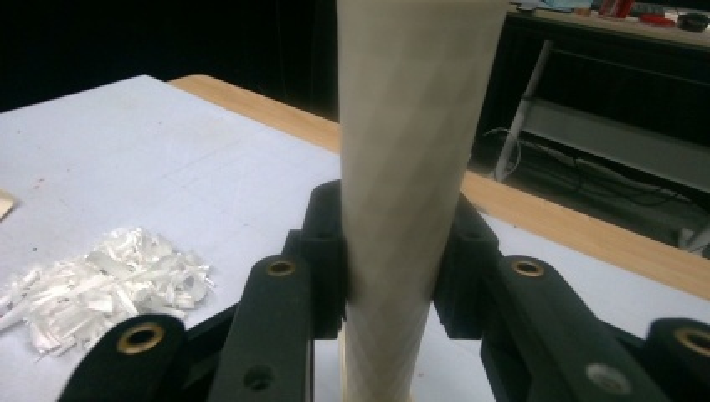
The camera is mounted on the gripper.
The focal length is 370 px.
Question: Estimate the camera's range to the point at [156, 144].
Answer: 17 in

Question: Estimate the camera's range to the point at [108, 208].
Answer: 13 in

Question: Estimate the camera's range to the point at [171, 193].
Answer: 14 in

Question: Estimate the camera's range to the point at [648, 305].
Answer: 11 in

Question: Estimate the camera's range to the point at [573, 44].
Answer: 34 in

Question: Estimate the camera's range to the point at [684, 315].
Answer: 11 in

